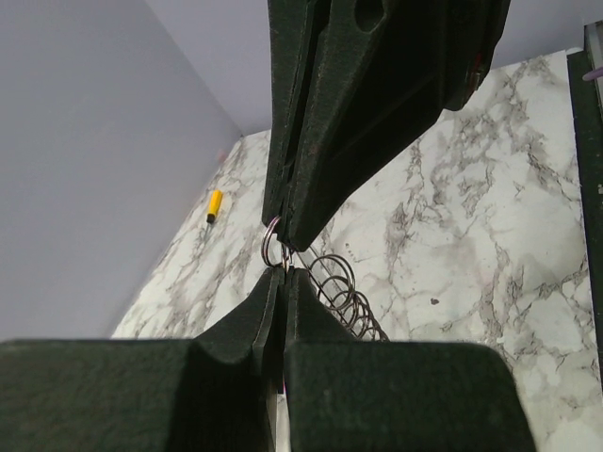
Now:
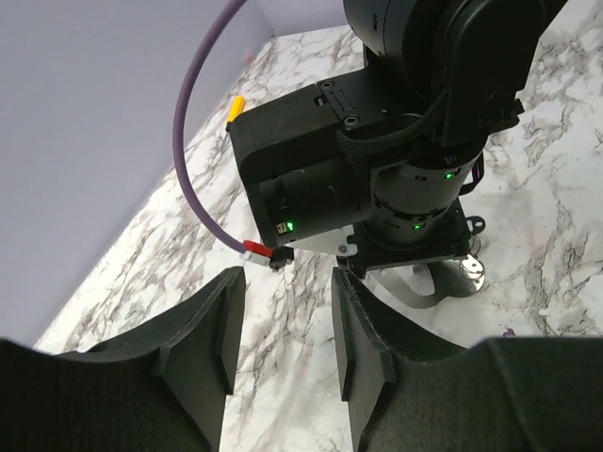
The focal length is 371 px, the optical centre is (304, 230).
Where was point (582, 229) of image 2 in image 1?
[518, 263]
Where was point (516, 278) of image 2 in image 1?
[473, 314]
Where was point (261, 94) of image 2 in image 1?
[236, 186]
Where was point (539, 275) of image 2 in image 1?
[491, 308]
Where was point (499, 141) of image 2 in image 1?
[441, 200]
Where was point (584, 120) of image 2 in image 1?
[503, 174]
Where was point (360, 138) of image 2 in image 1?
moved
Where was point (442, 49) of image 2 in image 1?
moved
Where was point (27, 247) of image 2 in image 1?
hidden
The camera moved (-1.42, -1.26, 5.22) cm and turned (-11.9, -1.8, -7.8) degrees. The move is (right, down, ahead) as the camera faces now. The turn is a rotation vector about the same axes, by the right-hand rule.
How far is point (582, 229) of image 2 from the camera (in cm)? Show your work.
Match in image 1: (518, 263)
Lens distortion: small
Corrected for the turn = (518, 263) rotated by (11.9, 1.8, 7.8) degrees = (531, 216)
Shift in x = 531 - 582 = -51 px
Pixels from centre = 531 - 304 = 227 px
Depth = (focal length · move right - pixels from centre · move ahead) / shift = (371 · (-1.42) - 227 · 5.22) / (-51) = (-526.82 - 1184.94) / (-51) = -1711.76 / (-51) = 33.6 cm
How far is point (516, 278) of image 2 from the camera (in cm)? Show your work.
Match in image 1: (473, 314)
Lens distortion: small
Corrected for the turn = (473, 314) rotated by (11.9, 1.8, 7.8) degrees = (474, 259)
Shift in x = 474 - 516 = -42 px
Pixels from centre = 474 - 304 = 170 px
Depth = (focal length · move right - pixels from centre · move ahead) / shift = (371 · (-1.42) - 170 · 5.22) / (-42) = (-526.82 - 887.4) / (-42) = -1414.22 / (-42) = 33.7 cm
